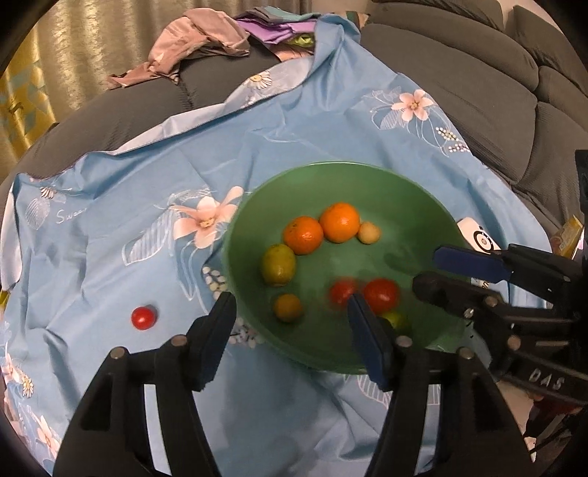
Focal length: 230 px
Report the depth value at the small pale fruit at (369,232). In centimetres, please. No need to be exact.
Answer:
approx. 24 cm
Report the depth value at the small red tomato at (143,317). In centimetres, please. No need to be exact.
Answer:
approx. 19 cm
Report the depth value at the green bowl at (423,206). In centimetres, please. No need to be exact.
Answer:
approx. 20 cm
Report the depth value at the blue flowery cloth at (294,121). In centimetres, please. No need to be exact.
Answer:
approx. 45 cm
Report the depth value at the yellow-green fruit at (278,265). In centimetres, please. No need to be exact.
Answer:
approx. 21 cm
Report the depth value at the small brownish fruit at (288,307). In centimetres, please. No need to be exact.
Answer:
approx. 19 cm
